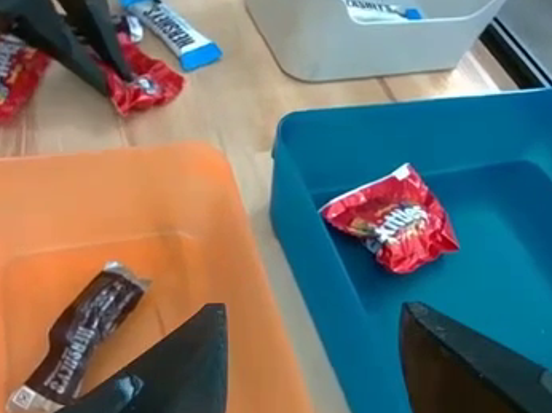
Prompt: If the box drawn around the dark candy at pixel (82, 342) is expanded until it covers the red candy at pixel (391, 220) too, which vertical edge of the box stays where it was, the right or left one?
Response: left

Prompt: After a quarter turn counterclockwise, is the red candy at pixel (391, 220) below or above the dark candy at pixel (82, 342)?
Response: above

